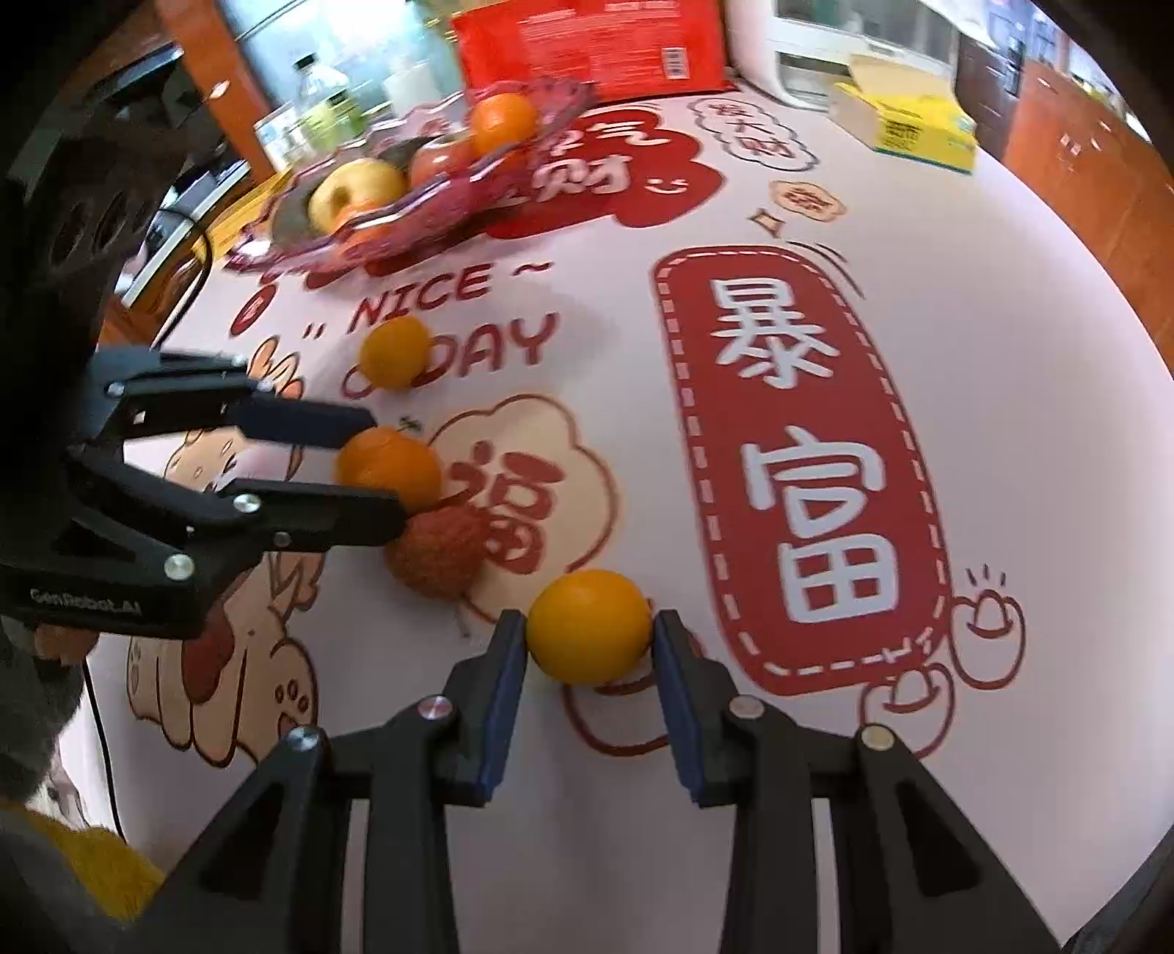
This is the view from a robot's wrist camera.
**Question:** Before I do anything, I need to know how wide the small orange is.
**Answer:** approx. 3 cm

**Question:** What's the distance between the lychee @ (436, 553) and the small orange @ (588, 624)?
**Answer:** approx. 5 cm

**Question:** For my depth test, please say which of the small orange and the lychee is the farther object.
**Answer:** the lychee

